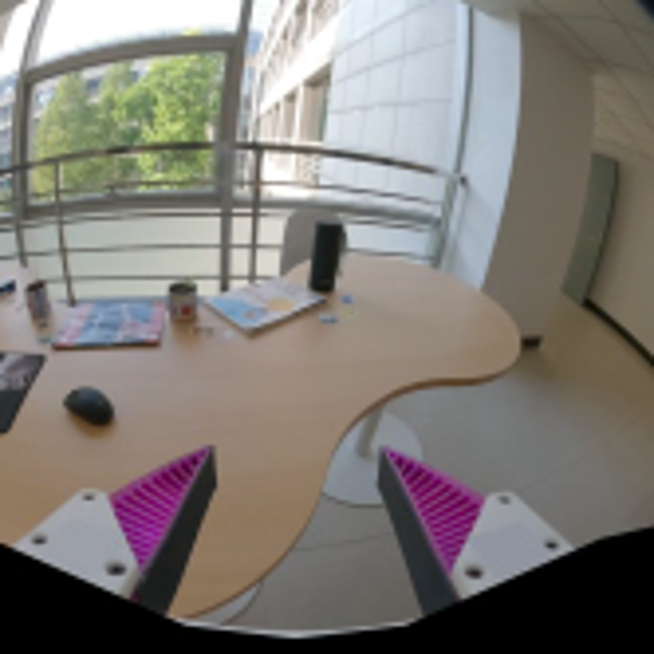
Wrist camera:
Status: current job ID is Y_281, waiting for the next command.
- the small dark mouse at (88, 403) vs the dark cup at (328, 258), which is further away
= dark cup
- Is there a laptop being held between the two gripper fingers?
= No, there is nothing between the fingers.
- Distance from camera: which is greater, the point at (352, 466) or the colourful book at (112, 321)?
= point at (352, 466)
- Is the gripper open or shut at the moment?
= Open
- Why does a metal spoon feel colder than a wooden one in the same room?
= Metal conducts heat away from your hand faster than wood does.
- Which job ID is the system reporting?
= Y_281
- Kindly provide the distance between the wooden table at (269, 392) and the dark cup at (328, 258). Use metres. Leave out the unit.
= 0.50
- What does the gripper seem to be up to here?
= Approaching items on a desk
- Please report the distance between the lens and the wooden table at (269, 392). Use metres. Leave out the unit.
= 0.63
